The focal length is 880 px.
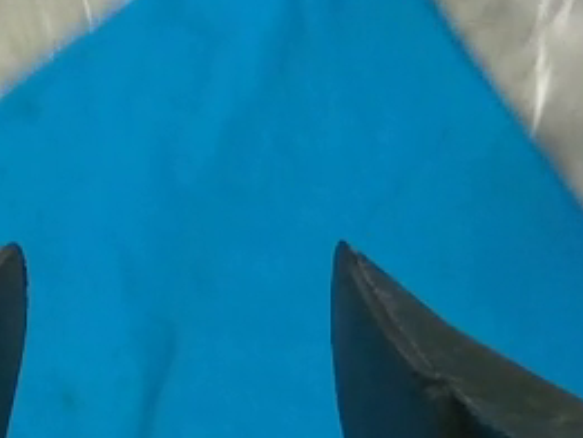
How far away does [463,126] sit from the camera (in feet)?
1.129

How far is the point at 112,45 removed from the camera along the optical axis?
0.358 m

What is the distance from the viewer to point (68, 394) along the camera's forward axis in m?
0.359

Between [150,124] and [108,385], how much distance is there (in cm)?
10.8

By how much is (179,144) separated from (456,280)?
0.397ft

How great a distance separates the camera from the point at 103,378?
358 mm

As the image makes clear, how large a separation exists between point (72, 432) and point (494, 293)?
177 millimetres

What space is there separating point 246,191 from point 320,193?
2.9cm

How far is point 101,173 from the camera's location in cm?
35.8

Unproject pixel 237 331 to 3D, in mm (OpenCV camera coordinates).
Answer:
(-22, 44, 353)

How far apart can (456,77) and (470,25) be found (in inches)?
0.82

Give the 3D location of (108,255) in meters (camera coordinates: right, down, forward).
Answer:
(-0.076, 0.015, 0.358)

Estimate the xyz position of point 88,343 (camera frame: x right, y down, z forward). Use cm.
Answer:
(-8.4, 5.1, 35.9)

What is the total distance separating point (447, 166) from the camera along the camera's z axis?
34.5 cm

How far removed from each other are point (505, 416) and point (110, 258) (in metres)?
0.291

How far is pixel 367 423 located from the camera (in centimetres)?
11.6

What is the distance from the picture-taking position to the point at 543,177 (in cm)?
34.1

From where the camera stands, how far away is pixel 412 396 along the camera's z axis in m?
0.091
